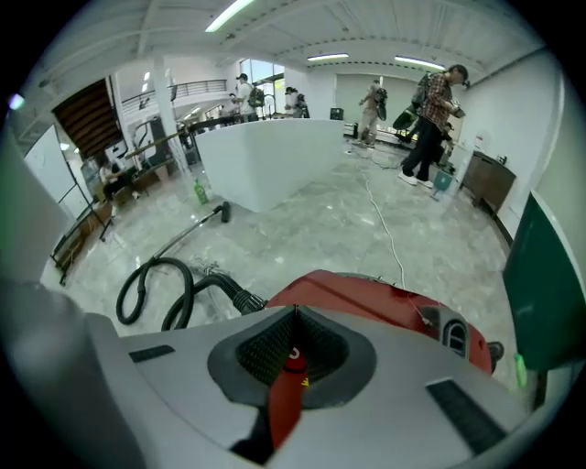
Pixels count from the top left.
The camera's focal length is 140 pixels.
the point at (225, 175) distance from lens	94.4cm
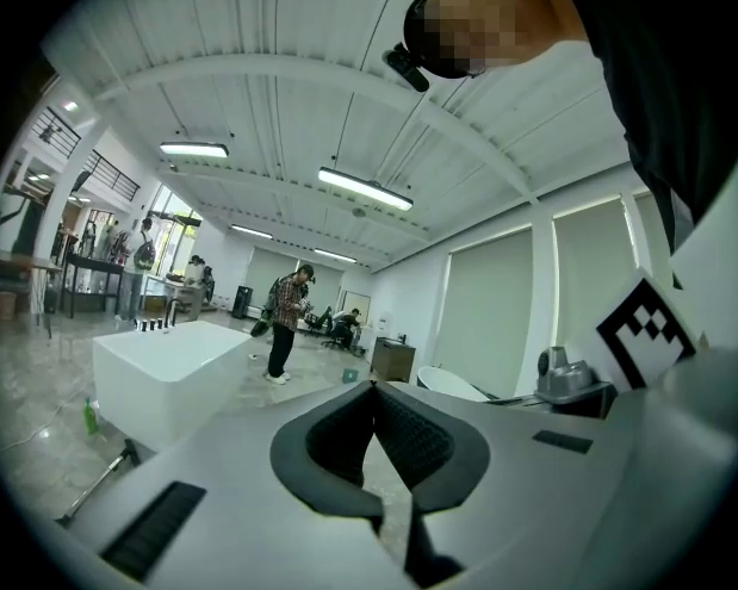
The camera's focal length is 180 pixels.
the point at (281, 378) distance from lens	216.8cm
